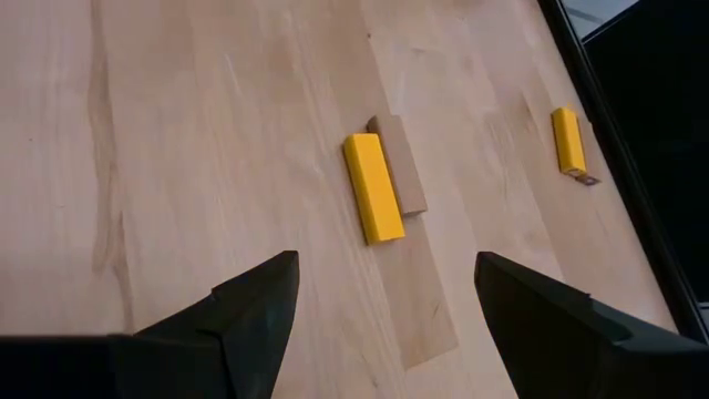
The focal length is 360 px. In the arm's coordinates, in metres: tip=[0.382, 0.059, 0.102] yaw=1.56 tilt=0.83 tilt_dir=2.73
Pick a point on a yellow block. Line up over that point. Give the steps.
Yellow block: at (372, 186)
Going straight down, the gripper lands at: (297, 302)
Error right in the picture ≈ 0.042 m
Error up in the picture ≈ 0.074 m
Picture right, in the arm's axes = (cos(yaw), sin(yaw)) = (cos(1.56), sin(1.56)) = (0.011, 1.000)
Picture up, in the arm's axes = (-sin(yaw), cos(yaw)) = (-1.000, 0.011)
Move = error right × picture right + error up × picture up = 0.042 × (0.011, 1.000) + 0.074 × (-1.000, 0.011) = (-0.074, 0.043) m
New position = tip + move = (0.382, 0.059) + (-0.074, 0.043) = (0.308, 0.102) m
Length of the move = √((-0.074)² + 0.043²) = 0.086 m
Lined up already (within 0.02 m)? 0.086 ≥ 0.02, so no
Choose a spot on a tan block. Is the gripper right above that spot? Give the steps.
Tan block: at (399, 164)
Going straight down, the gripper lands at: (297, 302)
Error right in the picture ≈ 0.065 m
Error up in the picture ≈ 0.097 m
Picture right, in the arm's axes = (cos(yaw), sin(yaw)) = (cos(1.56), sin(1.56)) = (0.011, 1.000)
Picture up, in the arm's axes = (-sin(yaw), cos(yaw)) = (-1.000, 0.011)
Move = error right × picture right + error up × picture up = 0.065 × (0.011, 1.000) + 0.097 × (-1.000, 0.011) = (-0.096, 0.066) m
New position = tip + move = (0.382, 0.059) + (-0.096, 0.066) = (0.286, 0.125) m
Length of the move = √((-0.096)² + 0.066²) = 0.116 m
Lined up (within 0.02 m)? 0.116 ≥ 0.02, so no
